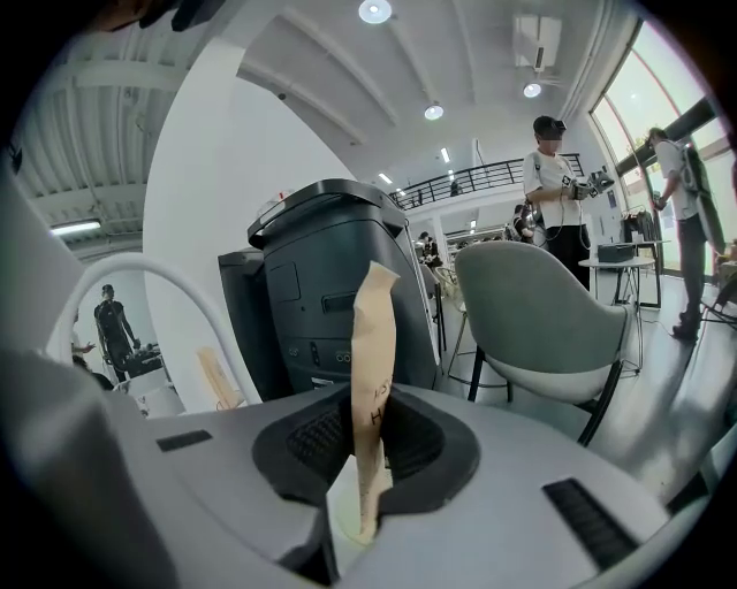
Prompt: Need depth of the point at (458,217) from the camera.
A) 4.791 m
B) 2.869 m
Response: A

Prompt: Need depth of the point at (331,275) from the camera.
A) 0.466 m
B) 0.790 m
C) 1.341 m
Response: A

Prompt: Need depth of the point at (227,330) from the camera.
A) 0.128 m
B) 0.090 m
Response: A

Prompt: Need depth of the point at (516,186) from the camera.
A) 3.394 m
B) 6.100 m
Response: A

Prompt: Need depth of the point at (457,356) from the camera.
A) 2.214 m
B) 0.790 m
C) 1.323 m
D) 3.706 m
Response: C

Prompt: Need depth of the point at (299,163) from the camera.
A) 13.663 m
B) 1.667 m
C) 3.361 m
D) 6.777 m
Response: B

